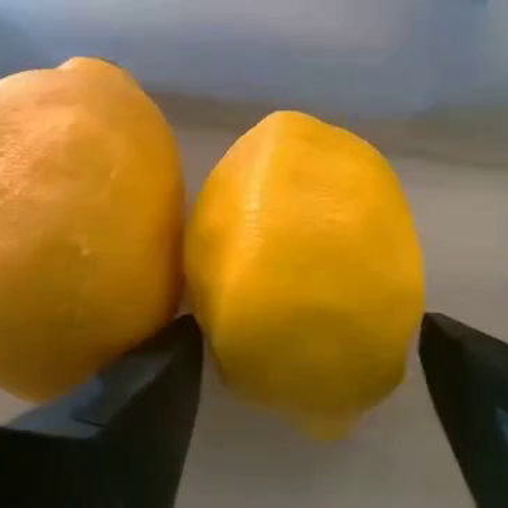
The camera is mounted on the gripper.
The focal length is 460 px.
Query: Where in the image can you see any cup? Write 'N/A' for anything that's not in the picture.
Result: N/A
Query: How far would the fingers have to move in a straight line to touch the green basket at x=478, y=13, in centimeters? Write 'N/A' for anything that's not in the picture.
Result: N/A
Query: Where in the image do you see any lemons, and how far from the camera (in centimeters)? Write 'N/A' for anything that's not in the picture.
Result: x=304, y=268, 8.3 cm
